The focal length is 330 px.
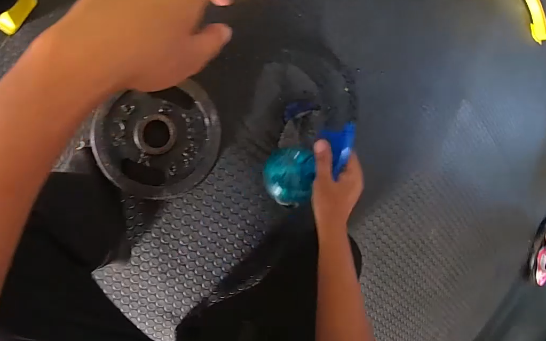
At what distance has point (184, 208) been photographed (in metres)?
0.64

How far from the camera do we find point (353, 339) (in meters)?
0.39

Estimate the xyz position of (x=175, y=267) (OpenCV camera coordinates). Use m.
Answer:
(-0.200, 0.207, 0.652)

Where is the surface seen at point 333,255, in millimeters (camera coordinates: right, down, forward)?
(91, 120, 458)

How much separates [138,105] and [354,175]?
392 mm

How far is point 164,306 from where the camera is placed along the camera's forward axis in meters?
0.66

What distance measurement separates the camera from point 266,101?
67.1 centimetres

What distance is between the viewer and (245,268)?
0.70 meters

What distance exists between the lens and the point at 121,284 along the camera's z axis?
61.7cm

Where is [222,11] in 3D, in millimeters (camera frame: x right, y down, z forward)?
(-90, -328, 622)

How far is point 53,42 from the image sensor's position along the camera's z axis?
130 mm

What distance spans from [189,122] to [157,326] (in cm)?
46.1

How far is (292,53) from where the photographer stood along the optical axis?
2.223 feet

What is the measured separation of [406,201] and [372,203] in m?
0.12

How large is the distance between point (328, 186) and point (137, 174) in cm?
34.0

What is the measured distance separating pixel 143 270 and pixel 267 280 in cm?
26.1

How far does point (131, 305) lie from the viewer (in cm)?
63.2

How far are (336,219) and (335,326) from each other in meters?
0.15
